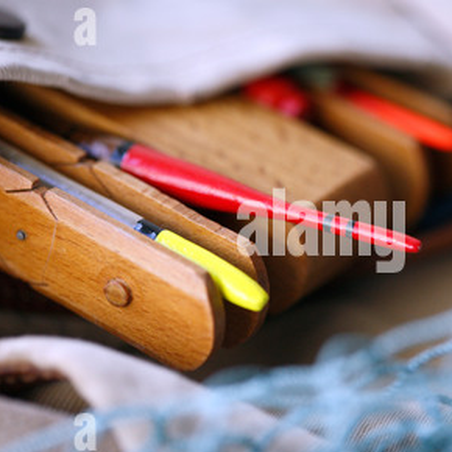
In this picture, how far from the camera is the red plastic rod seen at column 237, row 195?
1. 4 in
2. 8 in
3. 15 in
2. 8 in

what is distance between point column 190, row 75 and the yellow plastic tip seen at column 218, row 273
1. 4 in
2. 2 in
3. 3 in
3. 3 in

I'd like to know which is nearer the camera: point column 190, row 75 or the yellow plastic tip.
1. point column 190, row 75
2. the yellow plastic tip
2. the yellow plastic tip

Depth reading at point column 128, row 61?
1. 9 in
2. 19 in
1. 9 in

camera to point column 141, row 242 distance pls
1. 13 in
2. 4 in
3. 23 in
4. 8 in
4. 8 in

How far into the scene is point column 209, row 95, counting from the camera?
1. 10 in
2. 4 in
3. 6 in
4. 15 in
1. 10 in

Measure the red plastic rod seen at column 237, row 195 to point column 128, row 61, straight line. Roughly is fine.
2 in.

